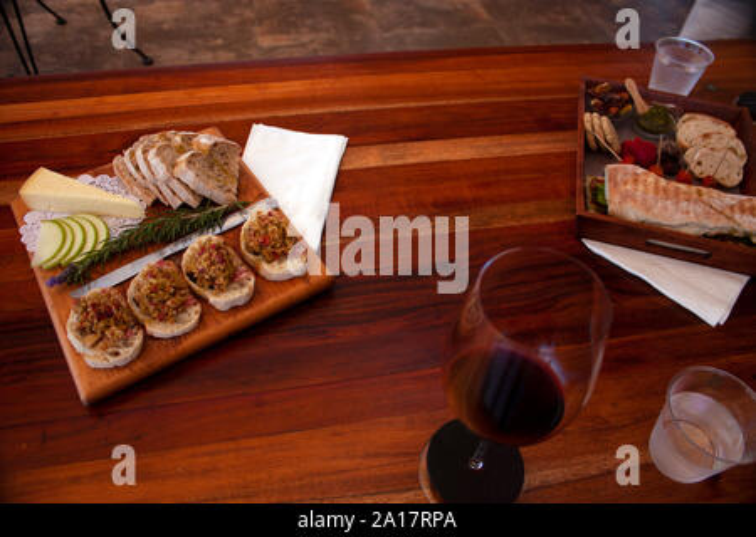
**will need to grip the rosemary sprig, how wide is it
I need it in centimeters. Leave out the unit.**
2.6

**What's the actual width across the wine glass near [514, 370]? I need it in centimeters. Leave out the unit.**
10.8

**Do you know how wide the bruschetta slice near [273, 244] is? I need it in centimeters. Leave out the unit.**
6.2

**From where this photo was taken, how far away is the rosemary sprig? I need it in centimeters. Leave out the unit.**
80.2

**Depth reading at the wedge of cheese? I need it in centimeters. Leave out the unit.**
82.4

